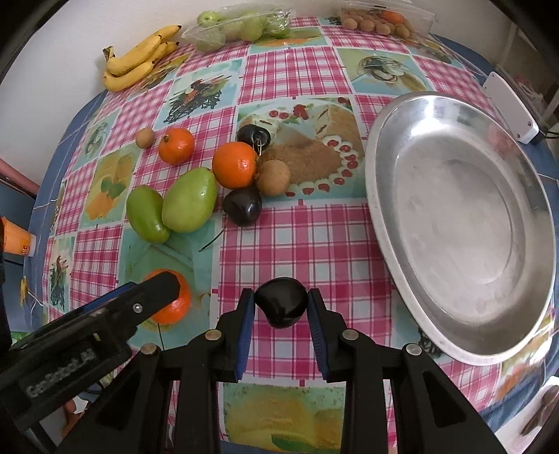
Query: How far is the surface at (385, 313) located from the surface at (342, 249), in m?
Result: 0.054 m
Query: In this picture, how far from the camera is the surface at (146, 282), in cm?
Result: 10.4 cm
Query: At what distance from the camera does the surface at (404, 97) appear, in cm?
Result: 12.8 cm
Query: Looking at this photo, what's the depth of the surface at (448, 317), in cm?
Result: 11.2 cm
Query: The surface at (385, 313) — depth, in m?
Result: 0.127 m
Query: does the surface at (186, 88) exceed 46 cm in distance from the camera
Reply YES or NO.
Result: NO
